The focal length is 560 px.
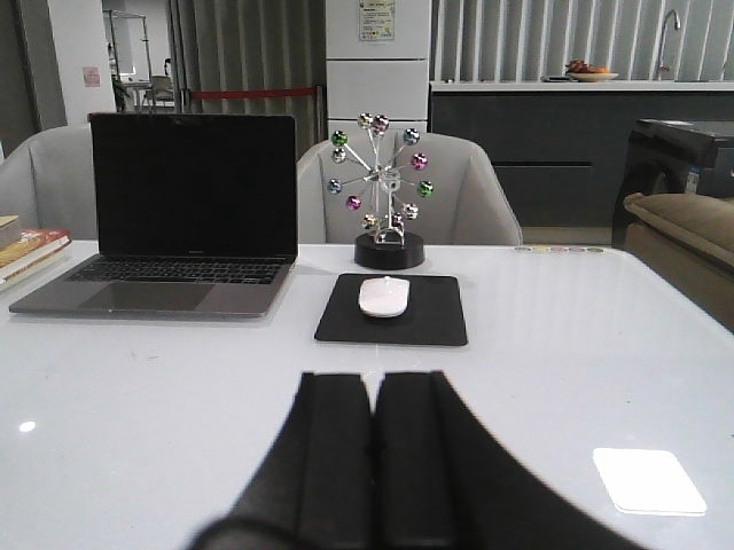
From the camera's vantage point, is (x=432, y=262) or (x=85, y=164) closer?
(x=432, y=262)

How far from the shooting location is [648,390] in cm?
50.5

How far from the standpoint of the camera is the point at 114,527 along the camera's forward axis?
0.36 m

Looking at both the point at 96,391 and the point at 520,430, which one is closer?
the point at 520,430

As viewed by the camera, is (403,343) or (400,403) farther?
(403,343)

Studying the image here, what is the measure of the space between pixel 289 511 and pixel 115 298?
26.58 inches

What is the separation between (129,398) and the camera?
1.631ft

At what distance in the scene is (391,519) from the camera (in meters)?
0.08

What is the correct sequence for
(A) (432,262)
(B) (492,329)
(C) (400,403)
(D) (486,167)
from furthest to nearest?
(D) (486,167), (A) (432,262), (B) (492,329), (C) (400,403)

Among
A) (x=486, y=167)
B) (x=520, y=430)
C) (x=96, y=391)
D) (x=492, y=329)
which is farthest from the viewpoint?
(x=486, y=167)

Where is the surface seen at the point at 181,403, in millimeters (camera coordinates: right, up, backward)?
(-156, -122, -487)

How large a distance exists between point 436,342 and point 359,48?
2888mm

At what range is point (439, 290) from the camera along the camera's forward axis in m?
0.72

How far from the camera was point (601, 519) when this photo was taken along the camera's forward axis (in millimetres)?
362

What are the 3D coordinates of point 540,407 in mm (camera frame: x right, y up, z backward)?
(150, -123, -481)

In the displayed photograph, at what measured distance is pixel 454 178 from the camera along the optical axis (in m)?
1.05

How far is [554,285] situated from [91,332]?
563 mm

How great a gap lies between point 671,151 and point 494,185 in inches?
45.97

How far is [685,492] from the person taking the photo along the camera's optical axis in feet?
1.26

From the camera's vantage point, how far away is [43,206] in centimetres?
119.8

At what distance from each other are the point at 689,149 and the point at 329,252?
1413 mm

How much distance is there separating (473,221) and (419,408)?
92.3 centimetres

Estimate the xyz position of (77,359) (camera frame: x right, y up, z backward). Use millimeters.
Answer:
(-284, -97, -565)
